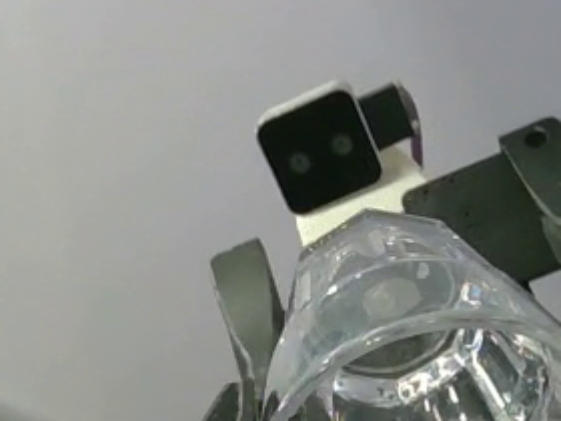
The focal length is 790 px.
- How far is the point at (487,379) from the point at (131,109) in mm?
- 649 mm
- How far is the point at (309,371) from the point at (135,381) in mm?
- 734 mm
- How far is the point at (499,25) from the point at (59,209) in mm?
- 456 mm
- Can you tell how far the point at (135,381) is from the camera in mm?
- 828 mm
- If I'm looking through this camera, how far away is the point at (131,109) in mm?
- 776 mm
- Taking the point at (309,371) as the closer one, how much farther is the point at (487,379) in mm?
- 42 mm
